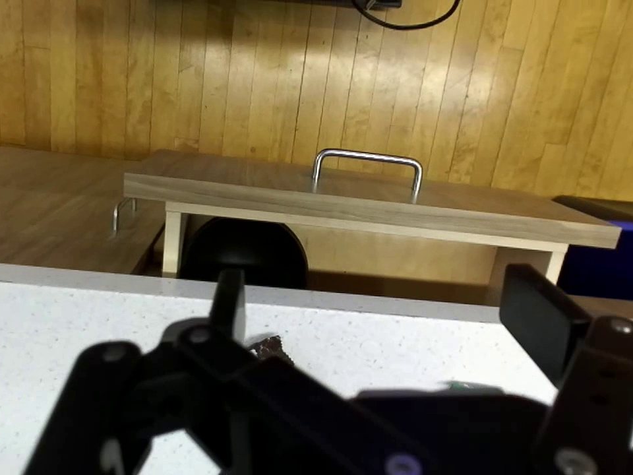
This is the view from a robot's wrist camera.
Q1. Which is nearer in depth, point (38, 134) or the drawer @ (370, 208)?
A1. drawer @ (370, 208)

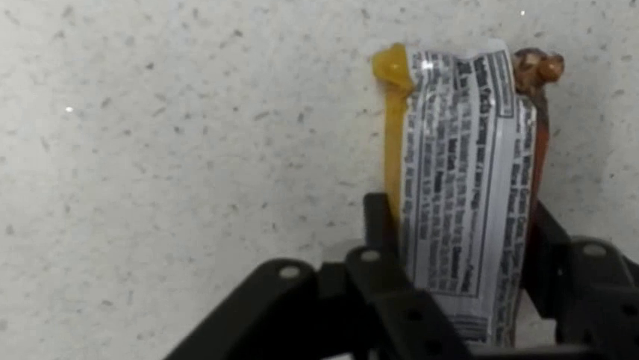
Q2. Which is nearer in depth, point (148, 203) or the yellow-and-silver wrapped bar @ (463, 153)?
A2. yellow-and-silver wrapped bar @ (463, 153)

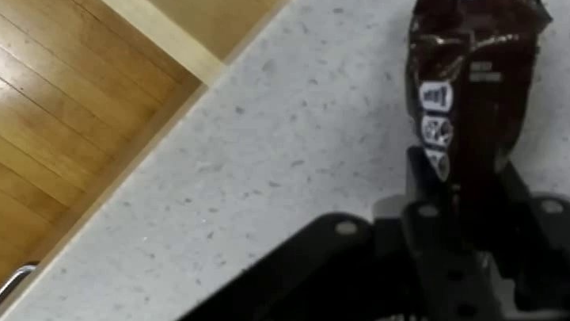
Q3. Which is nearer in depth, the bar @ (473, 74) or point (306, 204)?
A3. bar @ (473, 74)

